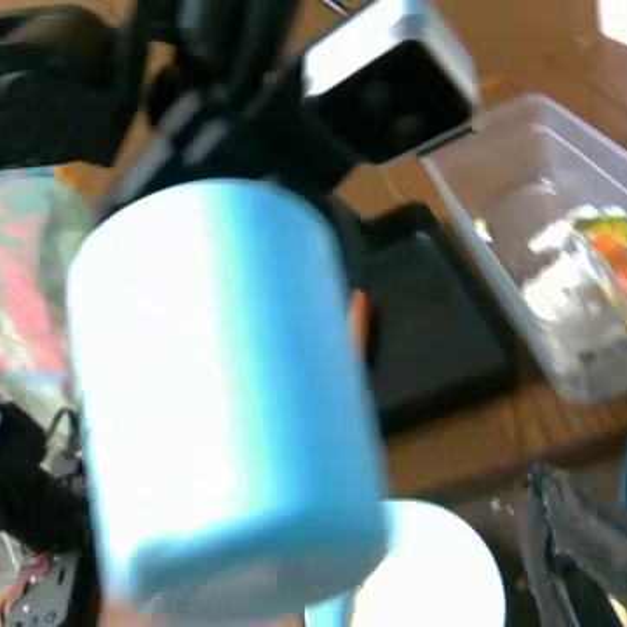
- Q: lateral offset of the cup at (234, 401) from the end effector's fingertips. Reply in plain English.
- 0.2 centimeters left, more or less.
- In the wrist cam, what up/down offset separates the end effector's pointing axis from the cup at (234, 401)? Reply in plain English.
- Go 1.0 centimeters up.
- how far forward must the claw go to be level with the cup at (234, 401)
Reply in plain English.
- 2.1 centimeters from the fingertips.
